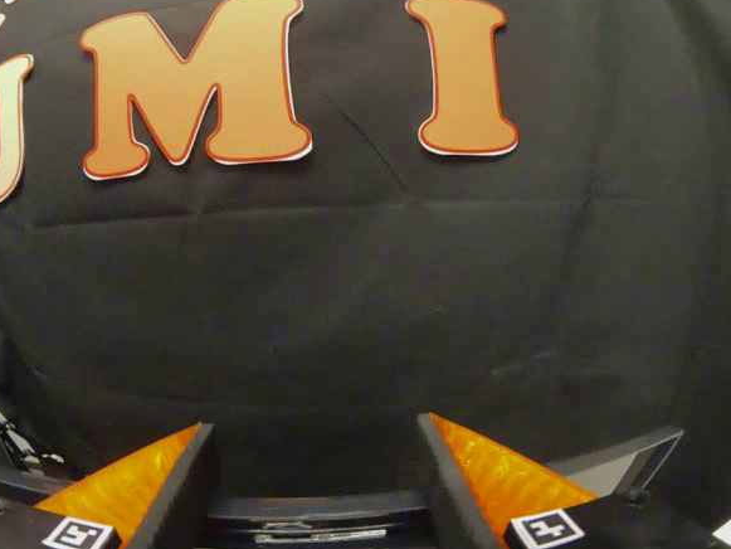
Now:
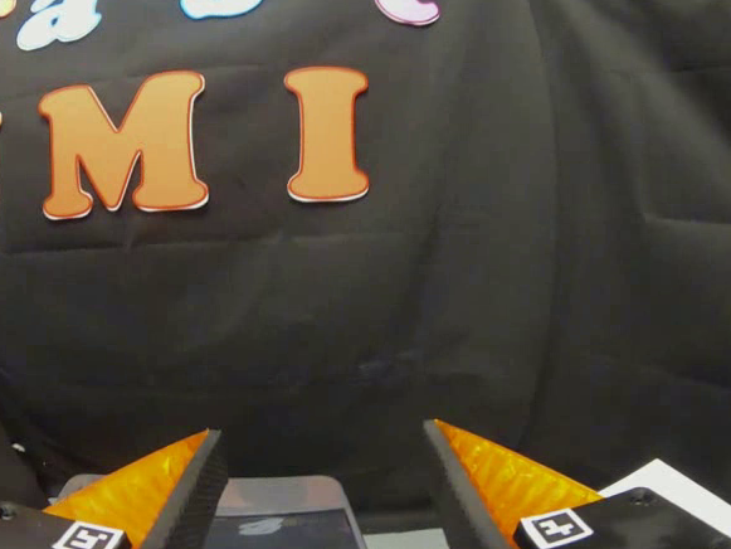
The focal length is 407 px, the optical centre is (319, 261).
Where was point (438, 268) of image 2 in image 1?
[590, 249]
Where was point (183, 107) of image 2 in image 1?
[274, 31]
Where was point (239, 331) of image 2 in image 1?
[348, 328]
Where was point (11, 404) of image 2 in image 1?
[53, 413]
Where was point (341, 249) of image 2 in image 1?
[485, 220]
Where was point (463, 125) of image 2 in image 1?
[608, 77]
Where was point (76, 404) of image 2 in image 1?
[125, 415]
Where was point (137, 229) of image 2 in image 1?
[211, 191]
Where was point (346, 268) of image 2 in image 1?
[490, 245]
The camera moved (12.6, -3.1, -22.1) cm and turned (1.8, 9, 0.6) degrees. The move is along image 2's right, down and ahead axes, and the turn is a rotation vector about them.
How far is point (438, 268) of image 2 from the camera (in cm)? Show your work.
In image 1: (590, 249)
Lens distortion: too large to triangulate
Estimated depth ≈ 94.7 cm
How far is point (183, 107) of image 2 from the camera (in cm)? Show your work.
In image 1: (274, 31)
Lens distortion: too large to triangulate
Estimated depth ≈ 77.5 cm
